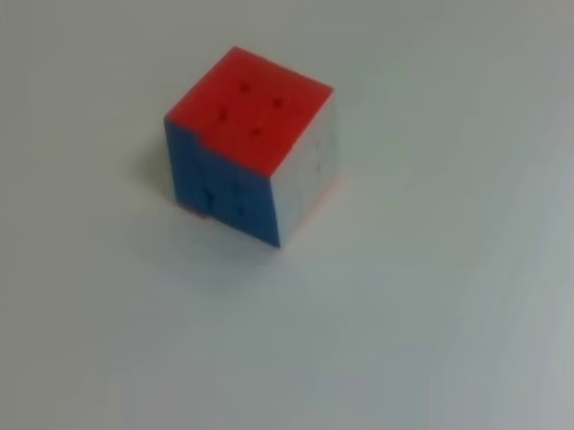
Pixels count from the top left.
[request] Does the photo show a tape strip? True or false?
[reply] False.
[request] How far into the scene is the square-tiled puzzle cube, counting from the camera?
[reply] 0.416 m.
